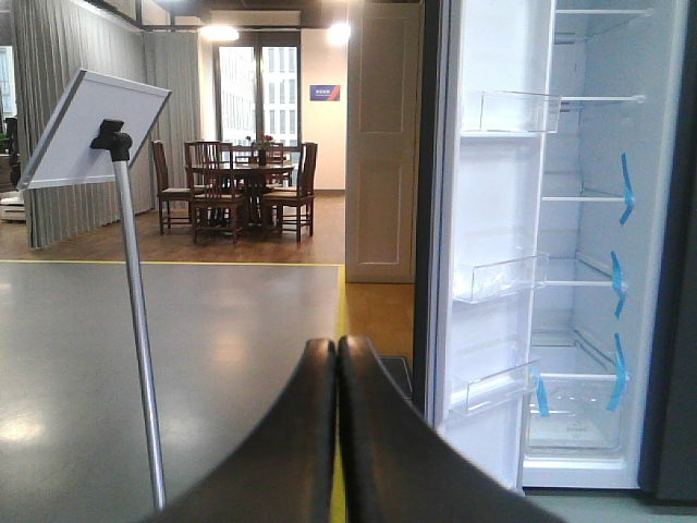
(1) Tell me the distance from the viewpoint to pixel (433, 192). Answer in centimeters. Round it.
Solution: 123
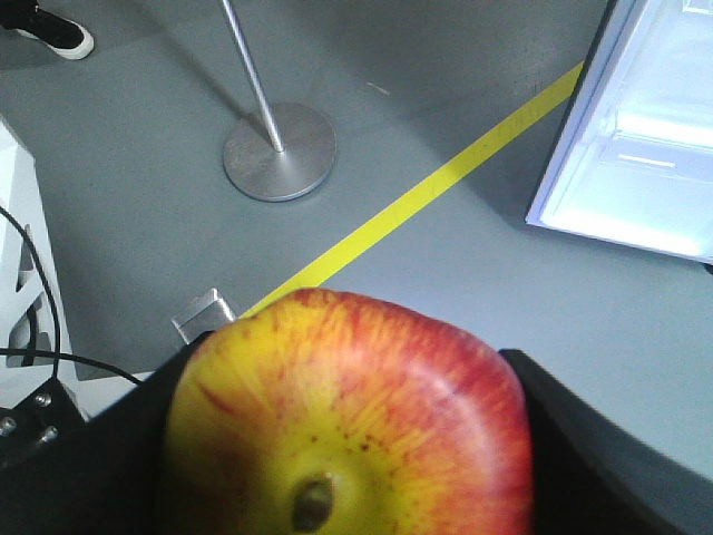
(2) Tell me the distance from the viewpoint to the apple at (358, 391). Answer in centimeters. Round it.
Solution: 9
